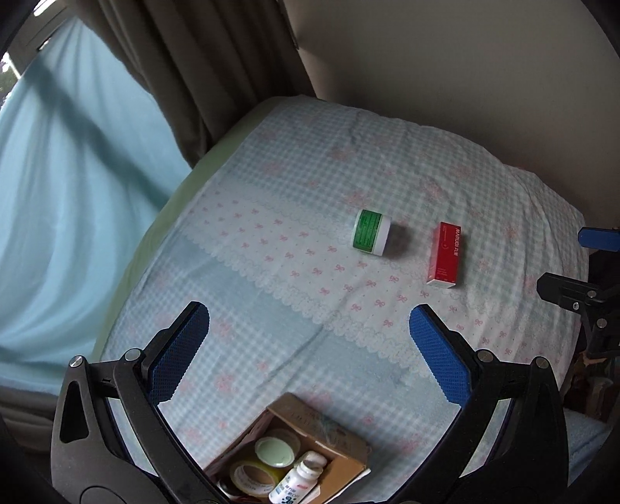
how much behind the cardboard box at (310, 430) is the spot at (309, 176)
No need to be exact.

23 centimeters

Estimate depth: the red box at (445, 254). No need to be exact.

33 centimeters

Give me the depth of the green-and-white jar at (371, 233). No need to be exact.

35 centimeters

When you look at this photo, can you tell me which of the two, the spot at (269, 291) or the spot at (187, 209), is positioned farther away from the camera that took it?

the spot at (187, 209)

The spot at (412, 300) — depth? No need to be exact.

35 centimeters

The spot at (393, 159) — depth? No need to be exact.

45 centimeters

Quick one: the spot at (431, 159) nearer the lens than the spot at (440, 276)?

nope

